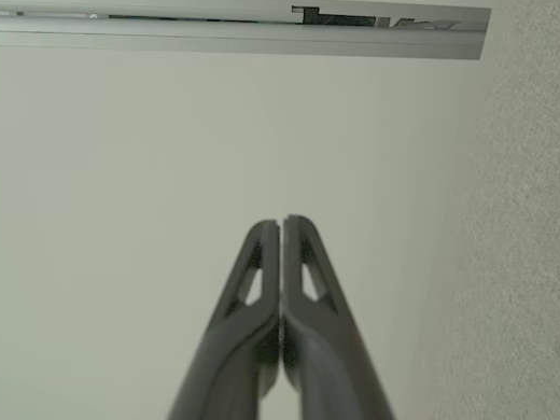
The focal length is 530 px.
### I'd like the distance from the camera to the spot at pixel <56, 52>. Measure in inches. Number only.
22.6

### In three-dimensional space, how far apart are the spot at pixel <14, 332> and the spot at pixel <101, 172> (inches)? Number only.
12.7

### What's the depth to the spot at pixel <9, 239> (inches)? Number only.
28.2

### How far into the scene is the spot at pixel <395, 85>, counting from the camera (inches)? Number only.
24.0

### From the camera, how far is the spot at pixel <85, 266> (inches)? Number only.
29.1

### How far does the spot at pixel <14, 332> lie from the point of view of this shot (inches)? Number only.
31.9

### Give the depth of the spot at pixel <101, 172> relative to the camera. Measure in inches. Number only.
26.0

